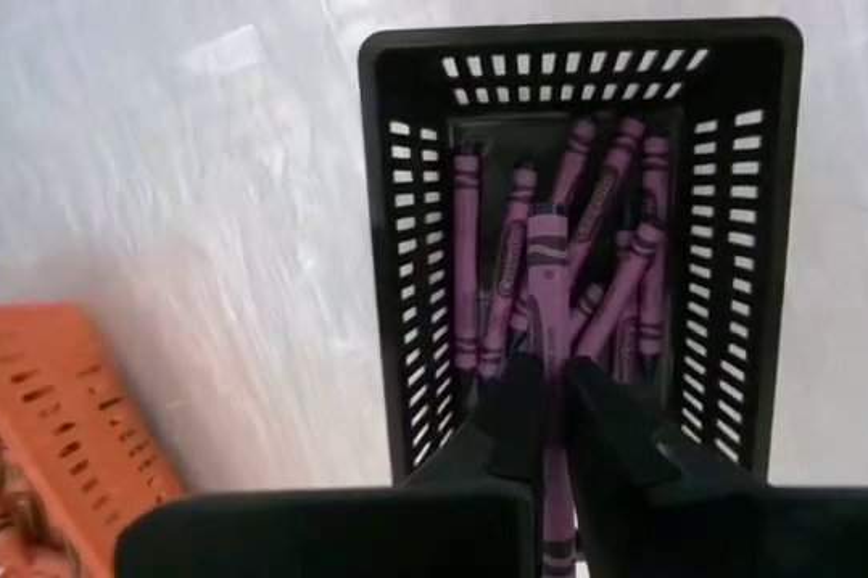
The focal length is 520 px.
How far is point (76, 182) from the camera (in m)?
0.203
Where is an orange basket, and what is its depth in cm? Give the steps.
Location: (62, 416)
Opposite edges: (15, 460), (128, 398)
Span in pixels = √((128 - 15)² + (460 - 398)²) = 129 px
Real span ≈ 4.6 cm
Depth = focal length × real span / span in pixels = 520 × 4.6 / 129 = 18.5 cm
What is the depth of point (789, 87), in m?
0.130
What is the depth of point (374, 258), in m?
0.147
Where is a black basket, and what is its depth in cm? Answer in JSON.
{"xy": [491, 84], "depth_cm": 15.5}
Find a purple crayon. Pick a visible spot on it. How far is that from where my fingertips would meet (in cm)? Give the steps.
Where the fingertips would meet: pixel (553, 383), depth ≈ 11.0 cm
Purple crayon: pixel (524, 177), depth ≈ 18.2 cm
Forward = object depth - fingertip depth = 18.2 - 11.0 = 7.2 cm
Right of the fingertips ≈ -0.4 cm
Down from the fingertips ≈ -5.9 cm
Straight-line distance = √(forward² + right² + down²) = √(7.2² + (-0.4)² + (-5.9)²) = 9.3 cm
